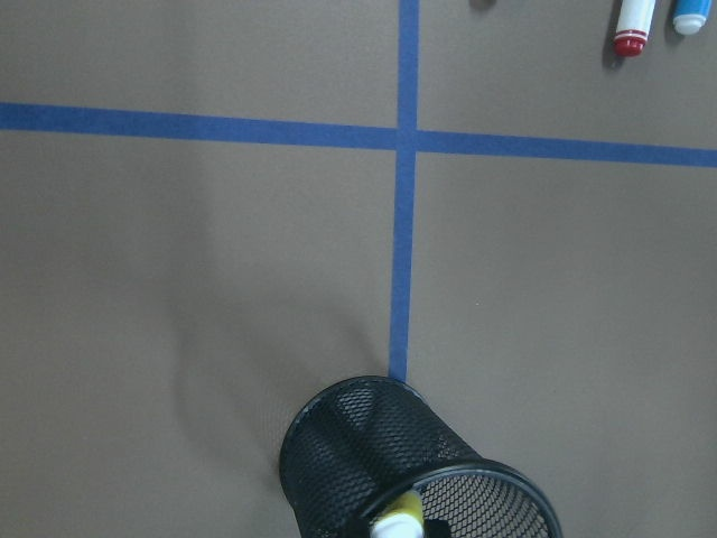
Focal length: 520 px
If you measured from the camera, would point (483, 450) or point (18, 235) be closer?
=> point (18, 235)
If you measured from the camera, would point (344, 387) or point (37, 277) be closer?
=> point (37, 277)
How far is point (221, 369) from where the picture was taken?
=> 9.2 in
